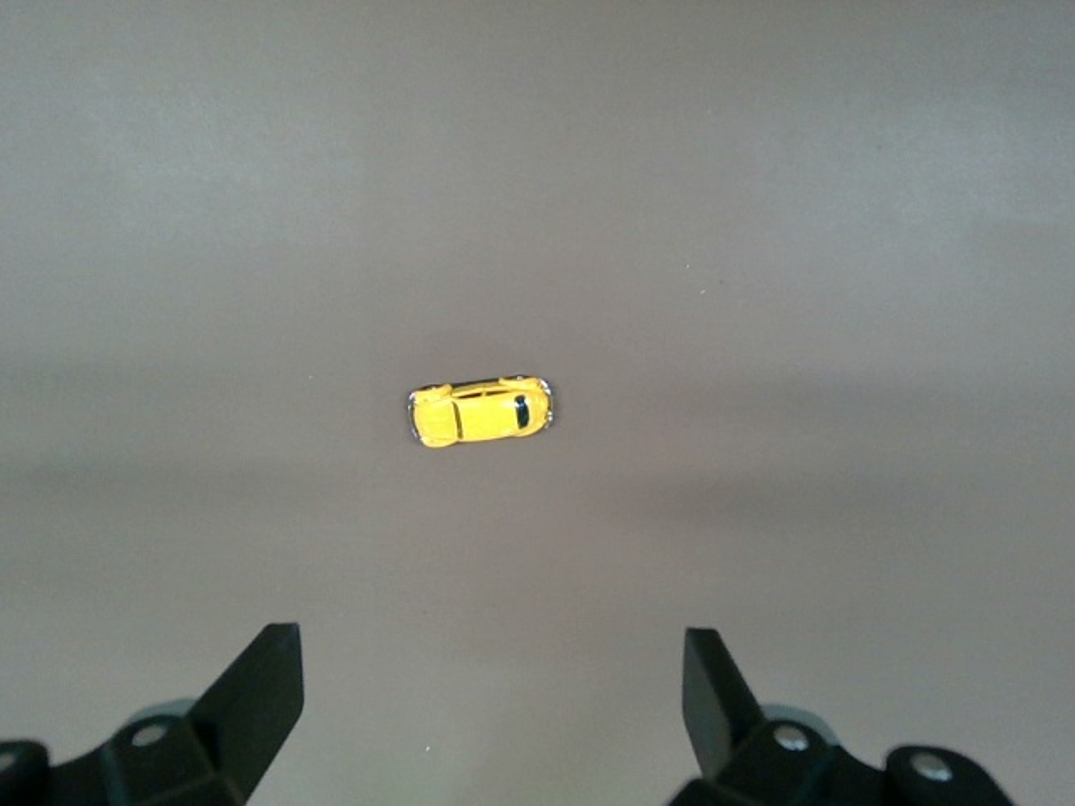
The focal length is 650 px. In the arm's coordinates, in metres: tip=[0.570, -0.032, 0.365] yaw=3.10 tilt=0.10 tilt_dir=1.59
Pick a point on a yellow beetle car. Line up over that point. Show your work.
Yellow beetle car: pixel (498, 407)
Spot straight below the gripper: (520, 390)
Error right in the picture ≈ -0.017 m
Error up in the picture ≈ -0.012 m
Picture right, in the arm's axes = (cos(yaw), sin(yaw)) = (cos(3.10), sin(3.10)) = (-0.999, 0.042)
Picture up, in the arm's axes = (-sin(yaw), cos(yaw)) = (-0.042, -0.999)
Move = error right * picture right + error up * picture up = -0.017 * (-0.999, 0.042) + (-0.012) * (-0.042, -0.999) = (0.017, 0.011) m
Goal = tip + move = (0.570, -0.032) + (0.017, 0.011) = (0.587, -0.021) m
Distance to move = sqrt(0.017^2 + 0.011^2) = 0.02025 m
Lined up already (within 0.02 m)? 0.02025 >= 0.02, so no
